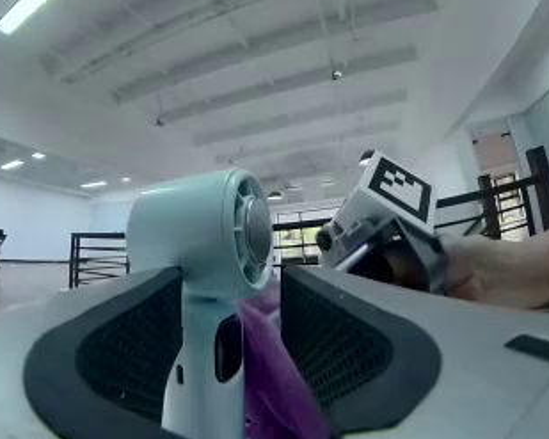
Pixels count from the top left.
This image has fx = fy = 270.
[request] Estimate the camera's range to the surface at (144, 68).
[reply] I'd estimate 324 centimetres.
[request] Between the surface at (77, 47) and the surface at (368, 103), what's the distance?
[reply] They're about 516 centimetres apart.
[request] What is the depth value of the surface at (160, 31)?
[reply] 239 centimetres, roughly.
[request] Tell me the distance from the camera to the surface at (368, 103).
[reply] The depth is 495 centimetres.
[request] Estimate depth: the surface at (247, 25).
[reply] About 279 centimetres from the camera.
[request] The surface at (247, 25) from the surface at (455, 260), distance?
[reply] Around 358 centimetres.
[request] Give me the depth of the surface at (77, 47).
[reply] 243 centimetres from the camera.
